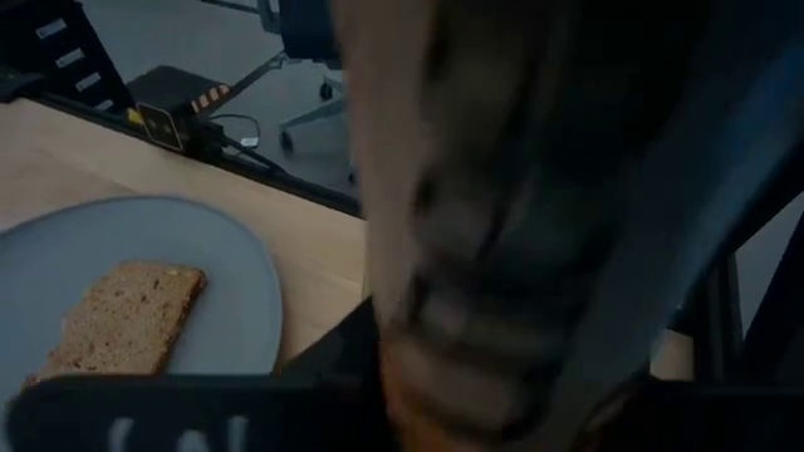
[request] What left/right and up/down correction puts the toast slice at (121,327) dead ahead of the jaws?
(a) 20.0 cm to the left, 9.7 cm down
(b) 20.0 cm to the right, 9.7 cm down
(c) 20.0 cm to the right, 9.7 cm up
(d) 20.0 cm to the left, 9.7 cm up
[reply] (a) 20.0 cm to the left, 9.7 cm down
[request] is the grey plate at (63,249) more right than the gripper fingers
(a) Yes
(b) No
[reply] (b) No
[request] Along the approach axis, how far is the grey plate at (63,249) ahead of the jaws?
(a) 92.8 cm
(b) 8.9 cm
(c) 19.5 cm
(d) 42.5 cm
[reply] (c) 19.5 cm
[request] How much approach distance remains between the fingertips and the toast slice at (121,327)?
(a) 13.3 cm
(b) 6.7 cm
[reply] (a) 13.3 cm
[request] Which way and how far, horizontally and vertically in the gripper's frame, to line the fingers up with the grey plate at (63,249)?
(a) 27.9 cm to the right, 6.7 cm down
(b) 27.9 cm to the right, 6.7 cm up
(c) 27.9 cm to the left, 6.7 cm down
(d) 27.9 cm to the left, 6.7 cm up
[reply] (c) 27.9 cm to the left, 6.7 cm down
